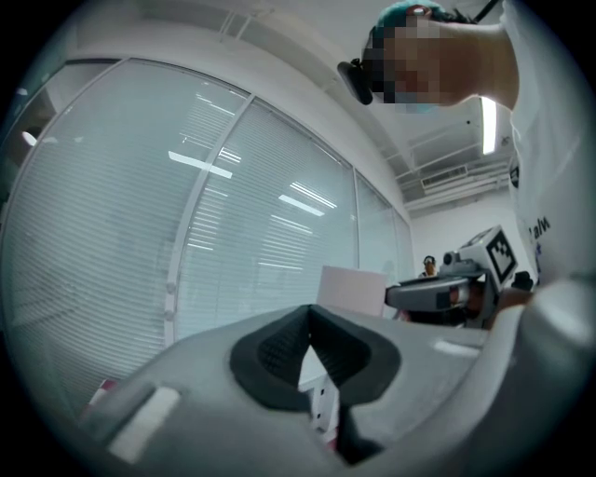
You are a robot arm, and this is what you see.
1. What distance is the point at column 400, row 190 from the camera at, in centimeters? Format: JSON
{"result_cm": 293.6}
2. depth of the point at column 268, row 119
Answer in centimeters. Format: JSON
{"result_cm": 86.8}
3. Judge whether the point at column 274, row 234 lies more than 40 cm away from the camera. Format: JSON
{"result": true}
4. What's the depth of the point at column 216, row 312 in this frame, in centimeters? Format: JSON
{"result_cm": 49.8}
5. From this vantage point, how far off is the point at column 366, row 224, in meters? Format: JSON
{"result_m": 1.421}
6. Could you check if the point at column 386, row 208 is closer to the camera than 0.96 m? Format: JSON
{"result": false}
